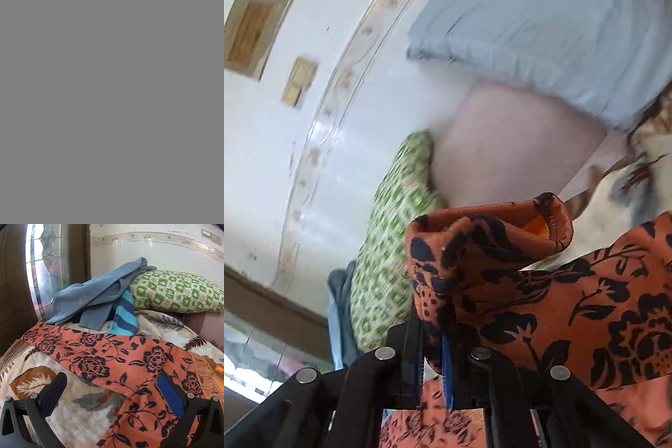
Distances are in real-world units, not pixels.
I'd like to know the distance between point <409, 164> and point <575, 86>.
Roughly 392mm

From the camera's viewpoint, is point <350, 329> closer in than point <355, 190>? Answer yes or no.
Yes

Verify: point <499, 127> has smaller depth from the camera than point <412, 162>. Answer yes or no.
Yes

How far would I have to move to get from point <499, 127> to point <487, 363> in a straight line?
Roughly 472mm

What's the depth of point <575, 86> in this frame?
Roughly 292mm

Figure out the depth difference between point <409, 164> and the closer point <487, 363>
Roughly 499mm

